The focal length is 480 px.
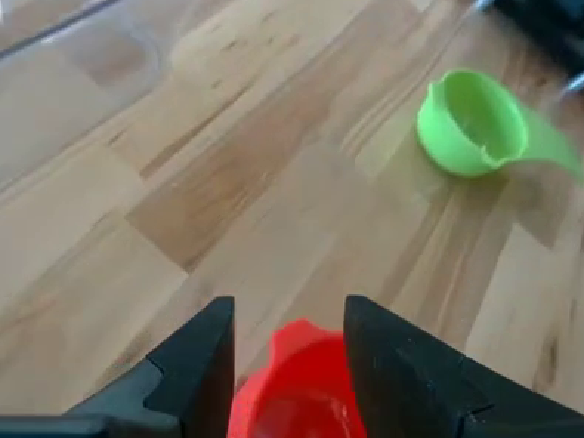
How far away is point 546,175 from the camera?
0.355m

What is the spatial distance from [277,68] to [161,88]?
7.4cm

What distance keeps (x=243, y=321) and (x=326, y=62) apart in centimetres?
17.8

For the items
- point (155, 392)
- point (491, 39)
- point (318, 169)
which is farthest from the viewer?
point (491, 39)

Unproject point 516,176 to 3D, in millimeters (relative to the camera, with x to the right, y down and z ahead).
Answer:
(152, -28, 339)

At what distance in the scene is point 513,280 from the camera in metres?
0.293

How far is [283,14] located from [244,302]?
193mm

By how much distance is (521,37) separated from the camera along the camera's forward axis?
42.7cm

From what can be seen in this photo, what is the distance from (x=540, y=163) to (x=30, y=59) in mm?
333

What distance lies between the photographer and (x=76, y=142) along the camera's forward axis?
208 mm

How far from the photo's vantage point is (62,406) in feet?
0.532

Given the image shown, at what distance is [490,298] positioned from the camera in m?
0.278

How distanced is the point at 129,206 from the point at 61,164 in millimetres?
34

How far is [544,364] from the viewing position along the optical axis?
273 millimetres

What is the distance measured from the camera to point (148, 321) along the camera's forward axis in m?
0.189

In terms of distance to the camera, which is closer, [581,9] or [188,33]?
[188,33]

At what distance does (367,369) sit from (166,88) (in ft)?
0.643

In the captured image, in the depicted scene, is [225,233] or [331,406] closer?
[331,406]

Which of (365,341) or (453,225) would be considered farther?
(453,225)

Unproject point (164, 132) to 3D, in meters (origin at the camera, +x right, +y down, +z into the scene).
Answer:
(-0.062, -0.042, 0.231)

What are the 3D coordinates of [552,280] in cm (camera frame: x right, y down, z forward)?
(16.0, 3.8, 30.8)

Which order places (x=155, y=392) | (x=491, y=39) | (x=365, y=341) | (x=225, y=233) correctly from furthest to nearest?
(x=491, y=39), (x=225, y=233), (x=365, y=341), (x=155, y=392)

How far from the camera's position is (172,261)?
20.4 cm
